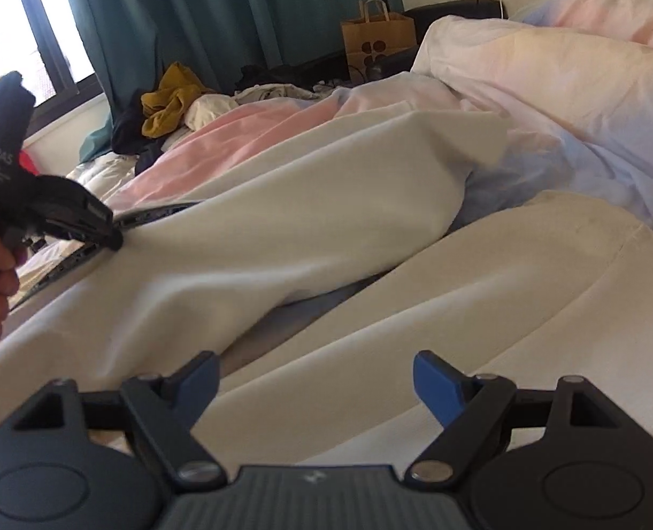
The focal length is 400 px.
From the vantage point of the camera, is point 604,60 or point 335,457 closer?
point 335,457

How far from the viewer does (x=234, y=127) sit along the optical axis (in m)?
0.511

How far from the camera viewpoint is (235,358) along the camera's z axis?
24.2 cm

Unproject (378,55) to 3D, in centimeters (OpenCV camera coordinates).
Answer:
(21.1, -83.9, 143.2)

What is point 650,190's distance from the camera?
252 millimetres

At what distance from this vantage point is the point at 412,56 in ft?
3.191

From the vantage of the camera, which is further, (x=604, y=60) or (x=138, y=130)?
(x=138, y=130)

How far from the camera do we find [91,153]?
1173 mm

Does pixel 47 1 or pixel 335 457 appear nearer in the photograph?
pixel 335 457

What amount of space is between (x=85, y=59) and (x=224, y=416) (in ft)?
5.783

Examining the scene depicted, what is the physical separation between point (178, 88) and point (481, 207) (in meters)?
1.085

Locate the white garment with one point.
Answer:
[310,220]

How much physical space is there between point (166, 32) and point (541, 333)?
62.36 inches

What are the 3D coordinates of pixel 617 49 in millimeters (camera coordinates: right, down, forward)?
(319, -233, 298)

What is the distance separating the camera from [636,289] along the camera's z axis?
18.3cm

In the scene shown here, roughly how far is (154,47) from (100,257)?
135.1 cm

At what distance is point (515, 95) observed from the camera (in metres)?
0.457

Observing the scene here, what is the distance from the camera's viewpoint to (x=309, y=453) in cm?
17.7
